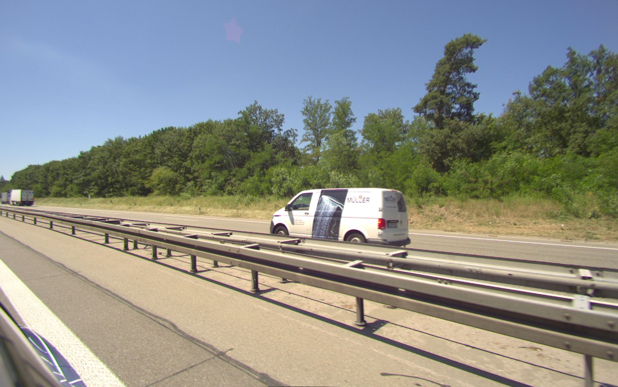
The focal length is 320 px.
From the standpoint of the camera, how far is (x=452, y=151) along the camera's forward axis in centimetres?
3073

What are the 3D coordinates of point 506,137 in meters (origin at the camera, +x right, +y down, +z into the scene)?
(19.86, -5.25, 31.60)

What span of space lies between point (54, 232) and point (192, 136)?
63647mm

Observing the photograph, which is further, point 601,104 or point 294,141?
point 294,141

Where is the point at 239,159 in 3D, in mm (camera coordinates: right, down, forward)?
(-12517, -6219, 61947)

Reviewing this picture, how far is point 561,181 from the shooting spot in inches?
810

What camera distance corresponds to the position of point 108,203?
70.1 meters

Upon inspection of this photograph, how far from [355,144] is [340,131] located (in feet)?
10.6

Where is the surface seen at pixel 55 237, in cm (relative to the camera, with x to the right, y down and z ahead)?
(-930, 164, 1200)

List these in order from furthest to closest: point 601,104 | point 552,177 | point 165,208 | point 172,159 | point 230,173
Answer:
point 172,159, point 230,173, point 165,208, point 601,104, point 552,177

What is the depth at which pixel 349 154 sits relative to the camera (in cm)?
3898

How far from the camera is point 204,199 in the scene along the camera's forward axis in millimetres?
48271

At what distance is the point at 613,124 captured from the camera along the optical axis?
102ft

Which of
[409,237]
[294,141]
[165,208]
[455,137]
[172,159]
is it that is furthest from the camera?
[172,159]

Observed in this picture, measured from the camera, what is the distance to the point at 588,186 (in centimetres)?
1963

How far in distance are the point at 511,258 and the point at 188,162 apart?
73.8 m

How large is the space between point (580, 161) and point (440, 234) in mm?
26903

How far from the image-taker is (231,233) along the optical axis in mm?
15480

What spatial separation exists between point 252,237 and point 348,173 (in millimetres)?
28431

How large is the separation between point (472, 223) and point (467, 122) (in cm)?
2721

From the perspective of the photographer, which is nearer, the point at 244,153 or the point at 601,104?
the point at 601,104

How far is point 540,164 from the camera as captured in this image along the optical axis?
24.6 meters

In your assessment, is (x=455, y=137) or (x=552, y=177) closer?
(x=552, y=177)
